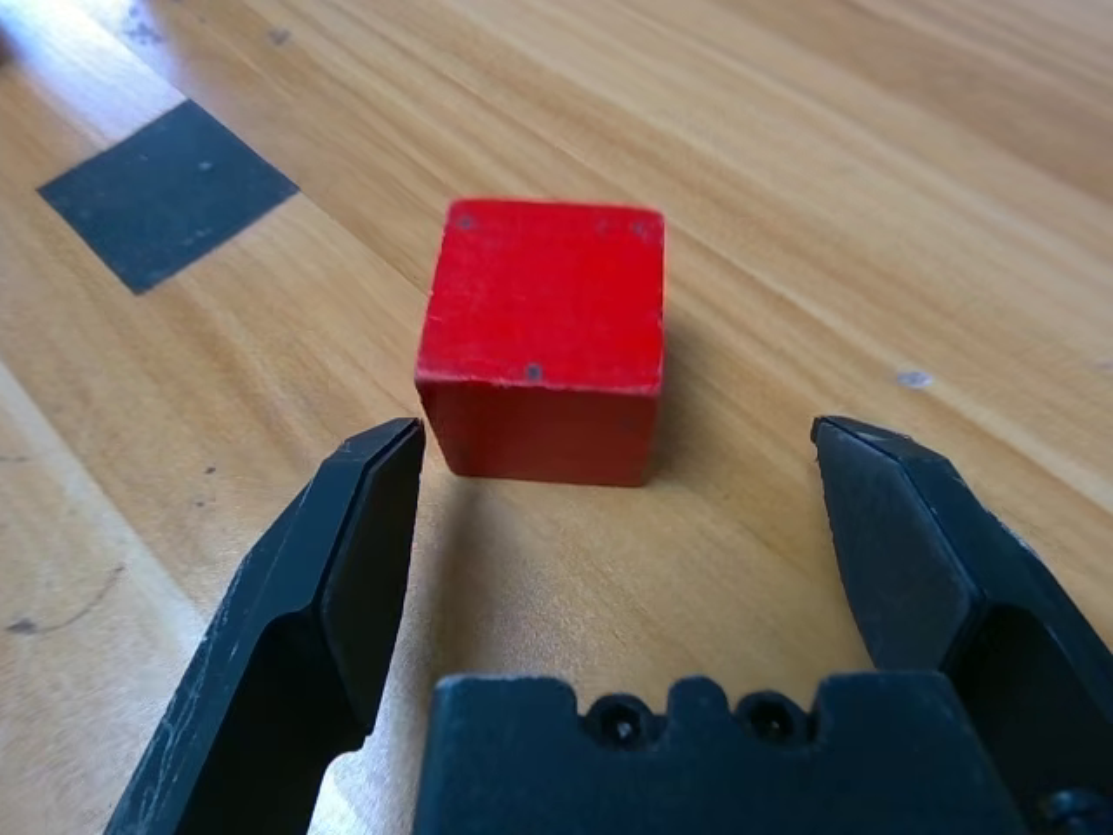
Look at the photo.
From the image, the width of the red cube is estimated at four centimetres.
